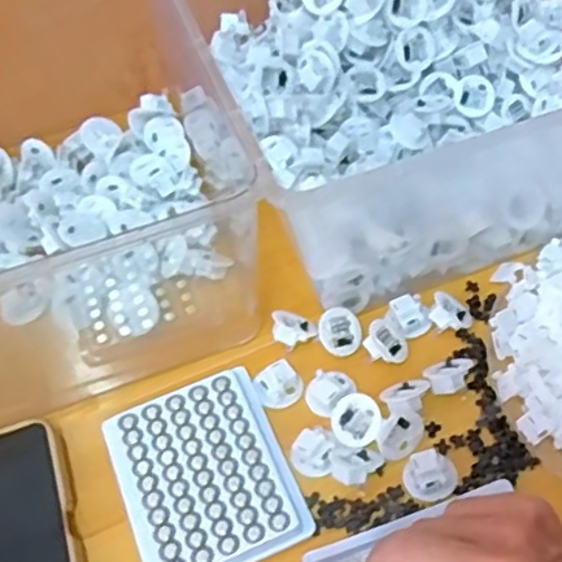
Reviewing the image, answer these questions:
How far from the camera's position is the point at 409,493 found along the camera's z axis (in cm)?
42.5

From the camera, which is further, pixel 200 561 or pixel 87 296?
pixel 87 296

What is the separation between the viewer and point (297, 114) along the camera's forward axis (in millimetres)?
548

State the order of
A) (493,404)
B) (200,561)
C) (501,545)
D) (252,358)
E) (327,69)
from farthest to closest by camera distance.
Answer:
(327,69) > (252,358) > (493,404) > (200,561) > (501,545)

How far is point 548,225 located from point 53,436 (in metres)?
0.359

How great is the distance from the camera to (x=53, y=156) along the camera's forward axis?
616mm

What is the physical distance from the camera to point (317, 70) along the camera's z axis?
0.557m

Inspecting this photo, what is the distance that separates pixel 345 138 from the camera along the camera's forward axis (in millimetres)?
556

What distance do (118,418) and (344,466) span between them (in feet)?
0.477

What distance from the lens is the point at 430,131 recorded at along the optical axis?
58.1cm

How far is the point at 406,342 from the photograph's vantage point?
489 mm

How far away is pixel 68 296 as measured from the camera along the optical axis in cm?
52.0

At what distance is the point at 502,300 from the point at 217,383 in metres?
0.199

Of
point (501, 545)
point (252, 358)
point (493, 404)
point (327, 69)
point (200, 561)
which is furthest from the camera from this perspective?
point (327, 69)

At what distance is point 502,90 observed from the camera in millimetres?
586

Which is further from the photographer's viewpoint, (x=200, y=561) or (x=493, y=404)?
(x=493, y=404)

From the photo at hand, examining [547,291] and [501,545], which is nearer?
[501,545]

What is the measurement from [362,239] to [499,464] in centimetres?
16.4

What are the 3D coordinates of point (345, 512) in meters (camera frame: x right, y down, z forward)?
(0.038, 0.137, 0.428)

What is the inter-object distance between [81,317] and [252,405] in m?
0.133

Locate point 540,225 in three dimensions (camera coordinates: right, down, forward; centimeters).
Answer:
(18.4, -4.0, 51.0)

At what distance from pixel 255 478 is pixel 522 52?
37.7 cm

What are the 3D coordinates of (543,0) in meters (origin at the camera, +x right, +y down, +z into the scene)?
(0.198, -0.210, 0.556)
